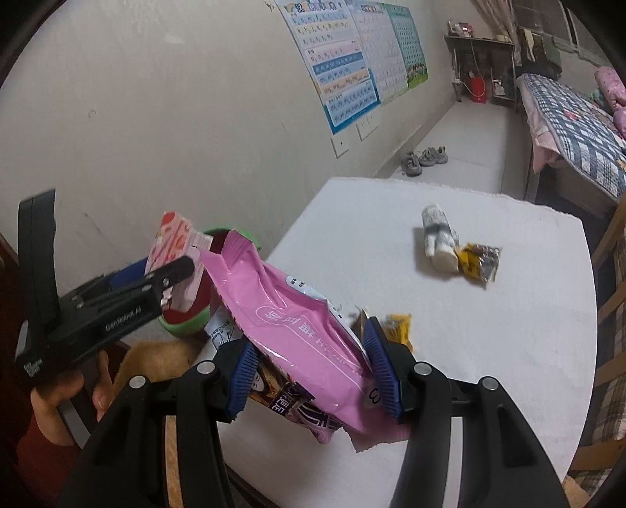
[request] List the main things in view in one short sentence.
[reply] A pink packet held by a black gripper, a white-topped table with wrappers on it, wall charts, a pair of shoes and a bed are in view.
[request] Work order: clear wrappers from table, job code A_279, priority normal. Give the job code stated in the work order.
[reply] A_279
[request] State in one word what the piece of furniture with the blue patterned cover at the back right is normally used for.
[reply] Sleeping
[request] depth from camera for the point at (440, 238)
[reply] approx. 26.7 centimetres
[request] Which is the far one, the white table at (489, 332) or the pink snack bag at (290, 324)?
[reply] the white table
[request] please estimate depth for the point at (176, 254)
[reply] approx. 18.3 centimetres
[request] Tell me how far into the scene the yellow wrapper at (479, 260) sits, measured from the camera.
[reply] approx. 23.9 centimetres
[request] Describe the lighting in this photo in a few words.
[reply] Fairly even indoor light, slightly dim
